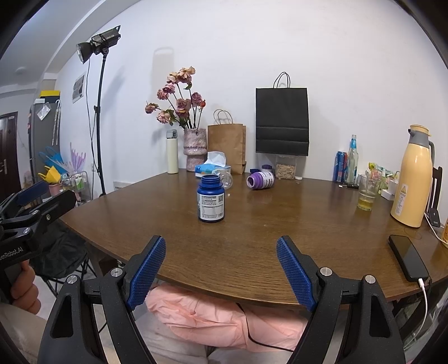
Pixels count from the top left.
(1) What's the grasp width for the blue bottle @ (210, 191)? Tell me briefly.
Solution: Roughly 0.059 m.
(2) How long is the blue bottle @ (210, 191) in actual size? Tell me briefly.
Solution: Around 0.105 m long.
(3) between the blue bottle @ (210, 191) and the tissue box @ (201, 170) which is further from camera
Tell me briefly.
Solution: The tissue box is more distant.
